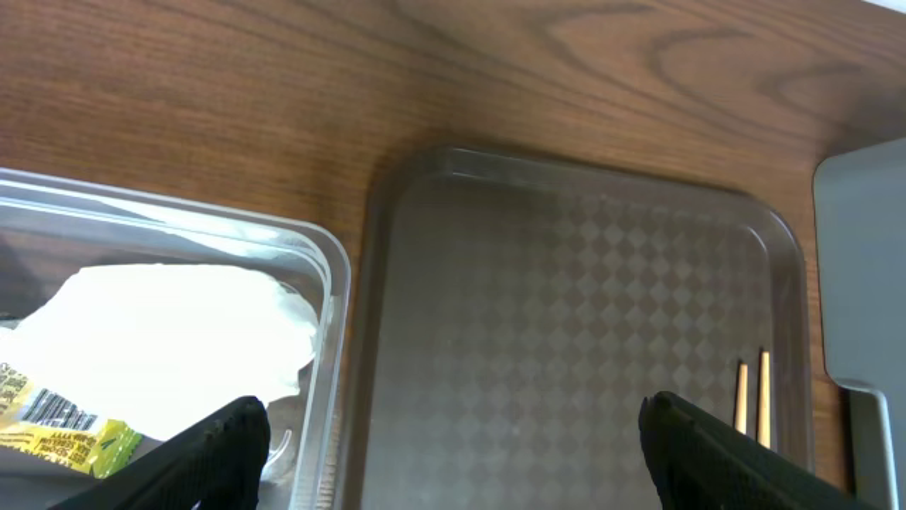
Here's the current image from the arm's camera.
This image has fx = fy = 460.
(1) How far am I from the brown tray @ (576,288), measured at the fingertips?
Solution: 20.9 centimeters
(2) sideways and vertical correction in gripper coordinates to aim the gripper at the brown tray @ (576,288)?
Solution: 7.6 centimeters right, then 7.3 centimeters down
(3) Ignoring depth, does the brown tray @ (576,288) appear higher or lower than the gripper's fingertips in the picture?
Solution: higher
